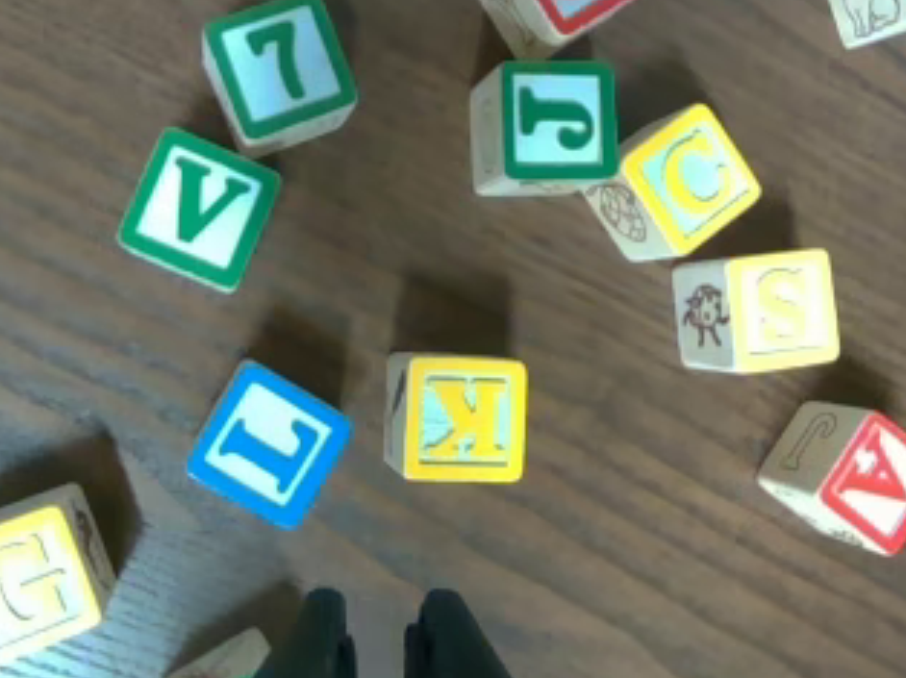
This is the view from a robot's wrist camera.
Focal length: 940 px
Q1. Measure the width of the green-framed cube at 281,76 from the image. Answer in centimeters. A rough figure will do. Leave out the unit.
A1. 3

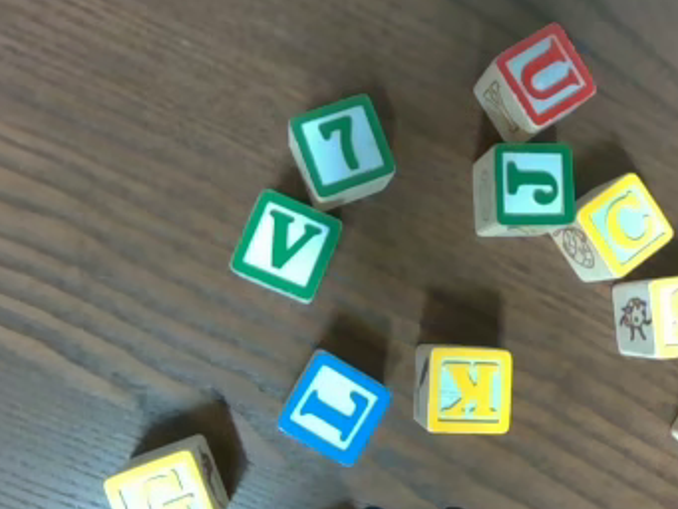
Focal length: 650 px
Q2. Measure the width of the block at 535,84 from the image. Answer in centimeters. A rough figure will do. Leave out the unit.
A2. 4

